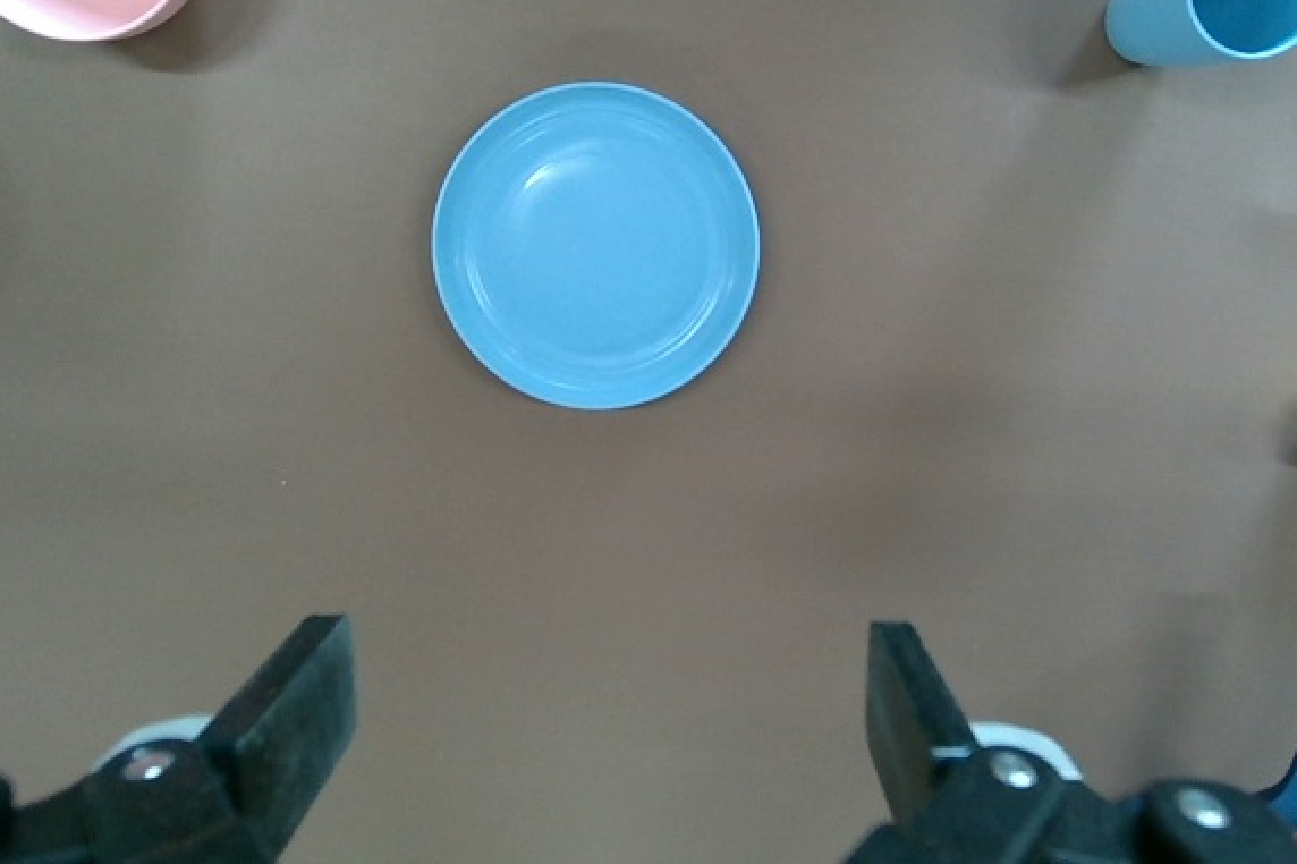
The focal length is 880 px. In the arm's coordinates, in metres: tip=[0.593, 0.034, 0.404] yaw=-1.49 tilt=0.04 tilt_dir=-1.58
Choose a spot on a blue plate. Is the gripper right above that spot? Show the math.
Blue plate: at (592, 241)
Going straight down, the gripper lands at: (630, 343)
Gap right in the image ≈ -0.023 m
Gap up in the image ≈ 0.064 m
Image right, in the arm's axes = (cos(yaw), sin(yaw)) = (cos(-1.49), sin(-1.49)) = (0.081, -0.997)
Image up, in the arm's axes = (-sin(yaw), cos(yaw)) = (0.997, 0.081)
Move = gap right · image right + gap up · image up = -0.023 · (0.081, -0.997) + 0.064 · (0.997, 0.081) = (0.062, 0.028) m
New position = tip + move = (0.593, 0.034) + (0.062, 0.028) = (0.655, 0.062) m
Length of the move = √(0.062² + 0.028²) = 0.068 m
Lined up (within 0.02 m)? 0.068 ≥ 0.02, so no
